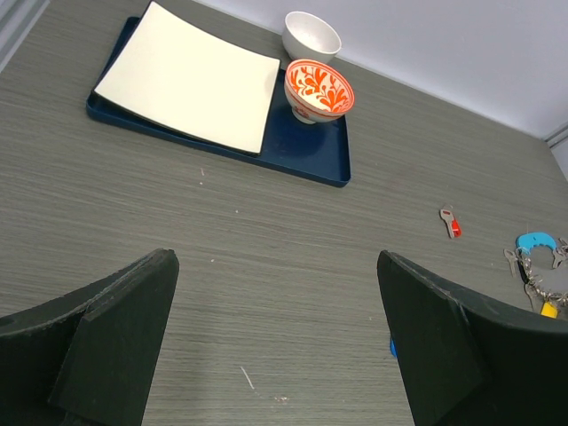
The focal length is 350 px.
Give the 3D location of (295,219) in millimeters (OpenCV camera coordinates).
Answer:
(13, 6, 451)

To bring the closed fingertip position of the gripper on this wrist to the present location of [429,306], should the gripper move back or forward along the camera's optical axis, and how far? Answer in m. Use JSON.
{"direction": "back", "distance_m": 0.051}

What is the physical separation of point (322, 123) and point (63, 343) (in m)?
0.535

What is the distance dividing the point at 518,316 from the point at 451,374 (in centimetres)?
2.2

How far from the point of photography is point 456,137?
2.372ft

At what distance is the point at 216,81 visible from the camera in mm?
494

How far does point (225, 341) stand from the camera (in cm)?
34.3

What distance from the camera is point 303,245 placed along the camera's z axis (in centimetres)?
43.6

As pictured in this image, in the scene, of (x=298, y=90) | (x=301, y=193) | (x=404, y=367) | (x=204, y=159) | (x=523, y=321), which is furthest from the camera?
(x=298, y=90)

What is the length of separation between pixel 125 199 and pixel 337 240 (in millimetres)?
262

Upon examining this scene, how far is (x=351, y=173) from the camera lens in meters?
0.539

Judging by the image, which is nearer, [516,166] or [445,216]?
[445,216]

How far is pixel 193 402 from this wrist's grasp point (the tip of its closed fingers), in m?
0.229

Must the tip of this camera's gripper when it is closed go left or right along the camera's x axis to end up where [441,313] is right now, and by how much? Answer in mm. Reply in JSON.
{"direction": "right", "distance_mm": 45}

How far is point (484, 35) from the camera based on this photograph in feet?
2.255

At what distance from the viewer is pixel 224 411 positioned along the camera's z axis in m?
0.313

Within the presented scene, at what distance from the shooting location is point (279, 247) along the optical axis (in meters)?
0.421

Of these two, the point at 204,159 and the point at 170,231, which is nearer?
the point at 170,231

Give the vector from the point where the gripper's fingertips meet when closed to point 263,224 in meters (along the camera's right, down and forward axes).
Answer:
(-0.023, -0.007, 0.279)

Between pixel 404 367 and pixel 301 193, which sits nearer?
pixel 404 367

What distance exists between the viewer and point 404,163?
60.4 cm

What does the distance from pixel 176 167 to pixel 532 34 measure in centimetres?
74.4

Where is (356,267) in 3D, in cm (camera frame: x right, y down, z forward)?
(9.2, 6.8, 45.1)

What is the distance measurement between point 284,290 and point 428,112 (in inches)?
21.28

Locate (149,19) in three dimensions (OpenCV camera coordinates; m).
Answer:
(-0.193, -0.279, 0.491)

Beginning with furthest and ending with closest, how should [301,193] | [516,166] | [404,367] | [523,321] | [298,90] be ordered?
[516,166], [298,90], [301,193], [404,367], [523,321]

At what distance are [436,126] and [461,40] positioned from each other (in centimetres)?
17.9
